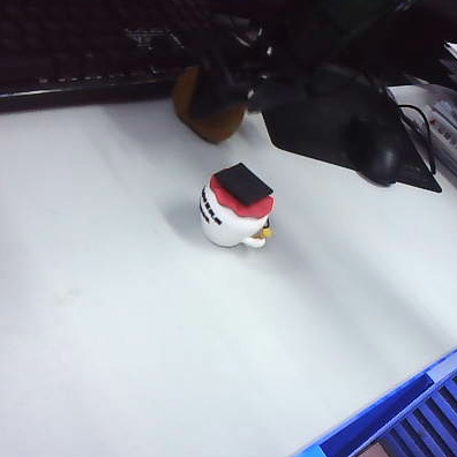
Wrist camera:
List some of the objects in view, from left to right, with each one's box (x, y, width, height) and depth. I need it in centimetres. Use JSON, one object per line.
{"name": "brown round object", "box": [172, 67, 74, 77], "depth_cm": 48.6}
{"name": "white and red figurine", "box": [198, 163, 76, 85], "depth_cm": 37.9}
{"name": "black mouse pad", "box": [263, 81, 179, 112], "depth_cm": 63.5}
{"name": "black computer mouse", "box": [342, 118, 63, 68], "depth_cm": 60.9}

